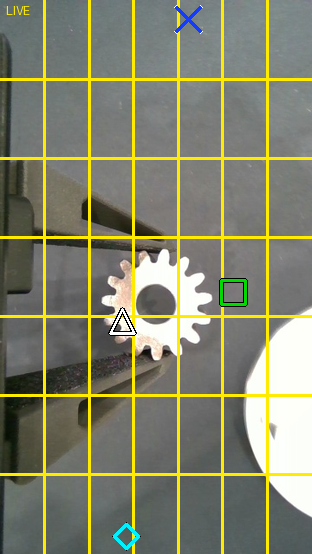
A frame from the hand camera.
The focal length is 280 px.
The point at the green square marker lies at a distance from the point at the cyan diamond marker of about 179 millimeters.
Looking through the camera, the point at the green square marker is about 178 millimeters away.
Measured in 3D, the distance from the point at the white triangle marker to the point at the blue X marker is 194 millimeters.
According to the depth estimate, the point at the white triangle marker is 106 millimeters from the camera.
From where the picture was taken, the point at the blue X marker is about 174 millimeters away.
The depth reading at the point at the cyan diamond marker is 188 millimeters.
